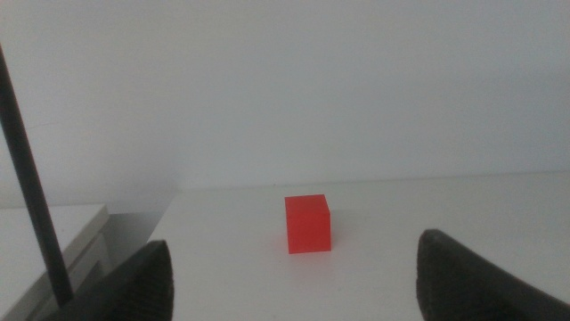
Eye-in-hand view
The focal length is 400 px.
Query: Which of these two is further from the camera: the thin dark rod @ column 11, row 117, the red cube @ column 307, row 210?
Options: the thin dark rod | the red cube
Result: the red cube
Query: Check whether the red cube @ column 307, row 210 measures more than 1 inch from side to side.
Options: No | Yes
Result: Yes
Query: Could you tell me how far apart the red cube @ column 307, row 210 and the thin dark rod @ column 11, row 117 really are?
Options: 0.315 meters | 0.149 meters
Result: 0.315 meters
